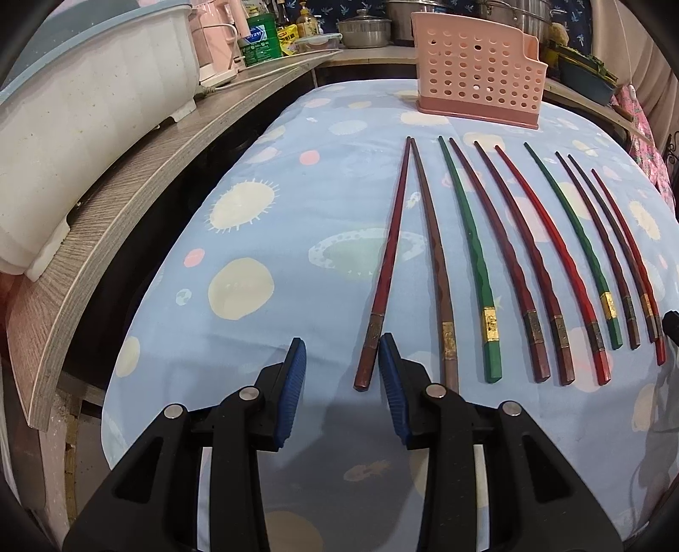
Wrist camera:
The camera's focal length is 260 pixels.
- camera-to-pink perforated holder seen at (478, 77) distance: 22.0 centimetres
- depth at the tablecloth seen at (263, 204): 20.5 centimetres
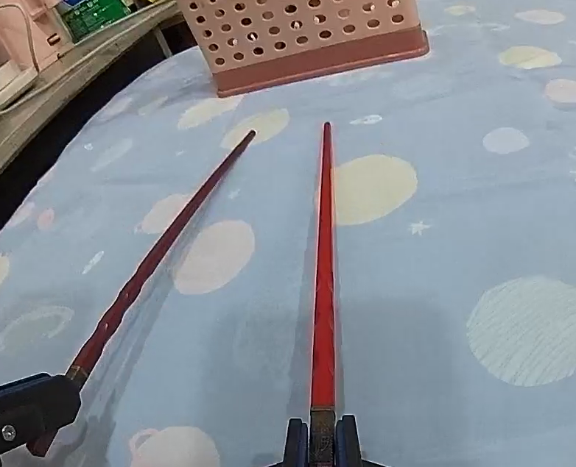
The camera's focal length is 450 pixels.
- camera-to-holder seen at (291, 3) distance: 32.0 centimetres
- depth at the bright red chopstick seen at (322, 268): 17.3 centimetres
